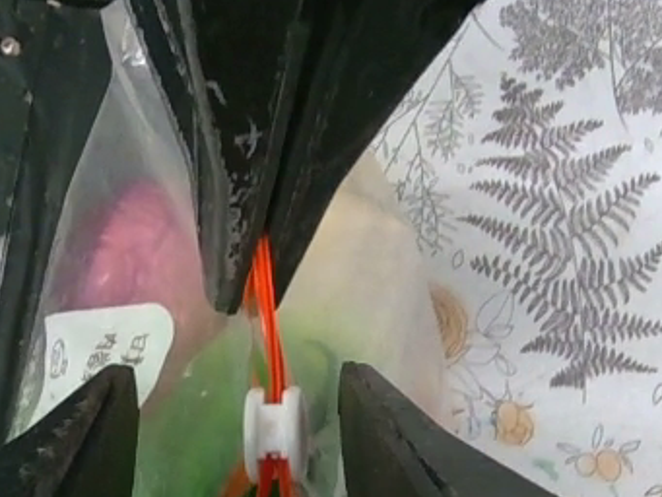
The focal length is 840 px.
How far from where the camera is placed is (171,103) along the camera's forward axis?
16.4cm

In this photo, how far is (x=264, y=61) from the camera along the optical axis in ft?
0.39

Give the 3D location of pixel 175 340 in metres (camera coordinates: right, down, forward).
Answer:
(-0.034, 0.020, 0.181)

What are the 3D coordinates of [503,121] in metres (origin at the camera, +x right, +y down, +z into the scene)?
(0.082, -0.061, 0.422)

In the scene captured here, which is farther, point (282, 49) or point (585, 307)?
point (585, 307)

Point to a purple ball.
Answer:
(119, 243)

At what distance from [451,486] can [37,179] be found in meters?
0.33

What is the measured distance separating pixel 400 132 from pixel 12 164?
0.18 meters

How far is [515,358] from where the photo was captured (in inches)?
15.05

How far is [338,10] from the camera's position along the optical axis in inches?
4.59

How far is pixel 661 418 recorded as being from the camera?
38.2 centimetres

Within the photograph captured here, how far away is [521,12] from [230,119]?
1.153 feet

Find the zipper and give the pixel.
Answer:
(274, 430)

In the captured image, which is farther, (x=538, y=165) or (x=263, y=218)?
(x=538, y=165)

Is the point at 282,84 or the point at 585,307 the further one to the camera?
the point at 585,307

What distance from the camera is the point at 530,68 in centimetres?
43.4

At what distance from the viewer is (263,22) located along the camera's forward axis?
11.3 centimetres

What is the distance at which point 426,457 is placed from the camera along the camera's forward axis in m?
0.10

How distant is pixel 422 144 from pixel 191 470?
0.918 feet
